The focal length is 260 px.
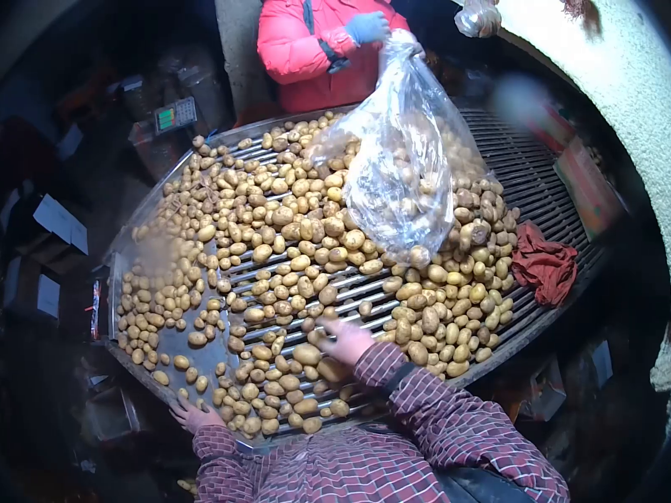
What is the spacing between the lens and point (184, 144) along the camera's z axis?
1278 mm

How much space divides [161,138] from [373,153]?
122.4 centimetres

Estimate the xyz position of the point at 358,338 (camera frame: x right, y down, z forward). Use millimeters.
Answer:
(46, 168, 477)

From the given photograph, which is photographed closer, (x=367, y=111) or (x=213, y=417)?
(x=213, y=417)

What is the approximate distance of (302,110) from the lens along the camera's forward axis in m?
0.835

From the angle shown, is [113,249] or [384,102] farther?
[113,249]

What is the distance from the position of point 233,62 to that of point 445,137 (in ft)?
4.369

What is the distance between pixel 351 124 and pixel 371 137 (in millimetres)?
59

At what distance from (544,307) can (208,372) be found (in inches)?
39.48

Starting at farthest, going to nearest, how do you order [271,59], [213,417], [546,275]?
1. [546,275]
2. [271,59]
3. [213,417]

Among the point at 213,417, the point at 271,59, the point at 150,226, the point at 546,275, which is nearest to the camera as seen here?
the point at 213,417

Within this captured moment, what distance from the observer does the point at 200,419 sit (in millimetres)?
428

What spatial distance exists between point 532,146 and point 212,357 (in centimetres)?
165.0

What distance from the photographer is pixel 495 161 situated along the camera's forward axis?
0.883m

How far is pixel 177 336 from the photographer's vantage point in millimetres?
585

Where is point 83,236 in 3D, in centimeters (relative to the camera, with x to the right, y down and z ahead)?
(-205.8, -11.0, 134.4)

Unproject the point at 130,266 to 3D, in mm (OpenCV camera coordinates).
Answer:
(-696, 54, 675)

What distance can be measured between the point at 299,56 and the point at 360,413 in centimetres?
88.8

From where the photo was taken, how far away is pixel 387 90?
56.9cm

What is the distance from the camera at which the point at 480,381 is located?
0.876 m

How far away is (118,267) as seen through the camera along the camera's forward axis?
618 mm

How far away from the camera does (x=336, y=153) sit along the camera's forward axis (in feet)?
2.385

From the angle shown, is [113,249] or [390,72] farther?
[113,249]
